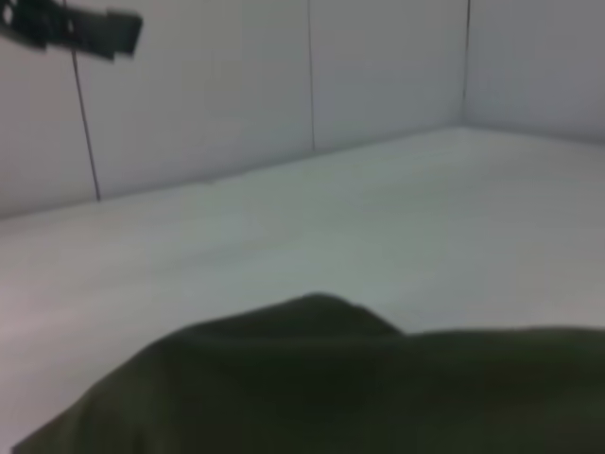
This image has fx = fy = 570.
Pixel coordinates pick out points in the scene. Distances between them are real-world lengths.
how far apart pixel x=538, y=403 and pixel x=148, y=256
~0.400 m
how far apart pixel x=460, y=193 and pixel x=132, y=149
~0.448 m
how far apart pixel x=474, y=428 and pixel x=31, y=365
~0.300 m
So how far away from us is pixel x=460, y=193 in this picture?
~0.749 m
